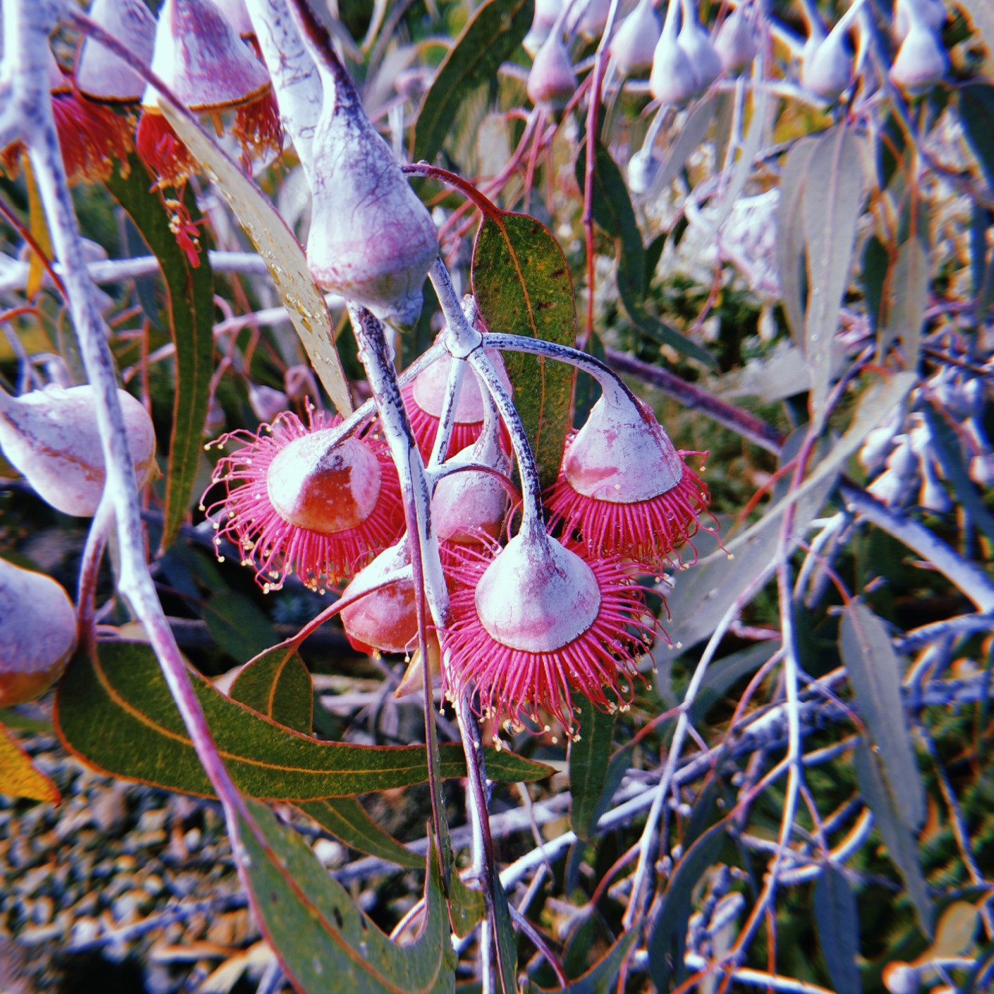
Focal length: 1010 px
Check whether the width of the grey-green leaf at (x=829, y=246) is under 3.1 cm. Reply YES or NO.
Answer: YES
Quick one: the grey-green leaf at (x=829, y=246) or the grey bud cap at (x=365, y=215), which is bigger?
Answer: the grey-green leaf
